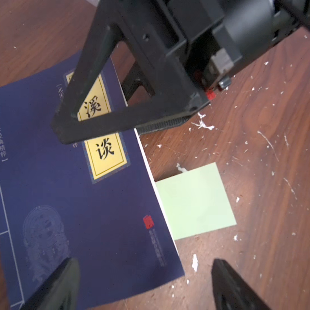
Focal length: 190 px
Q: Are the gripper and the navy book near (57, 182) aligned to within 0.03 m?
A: no
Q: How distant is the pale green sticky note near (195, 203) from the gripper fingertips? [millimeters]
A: 102
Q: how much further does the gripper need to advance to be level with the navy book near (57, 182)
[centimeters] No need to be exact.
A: 7
